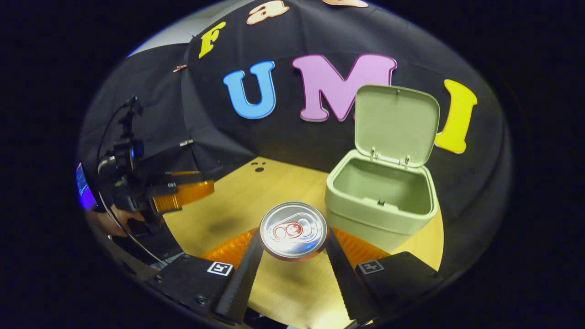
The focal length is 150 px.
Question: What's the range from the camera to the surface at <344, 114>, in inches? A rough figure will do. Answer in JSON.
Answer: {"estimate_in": 18}

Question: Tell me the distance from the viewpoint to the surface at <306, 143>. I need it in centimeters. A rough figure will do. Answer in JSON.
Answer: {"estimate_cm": 66}

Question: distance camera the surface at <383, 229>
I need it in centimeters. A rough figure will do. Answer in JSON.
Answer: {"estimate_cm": 18}

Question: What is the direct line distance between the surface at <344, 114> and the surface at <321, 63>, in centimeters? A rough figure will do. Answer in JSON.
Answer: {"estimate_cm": 22}

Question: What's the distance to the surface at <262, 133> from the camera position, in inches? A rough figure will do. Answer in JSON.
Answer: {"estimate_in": 29}

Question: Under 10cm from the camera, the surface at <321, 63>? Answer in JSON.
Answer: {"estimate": false}

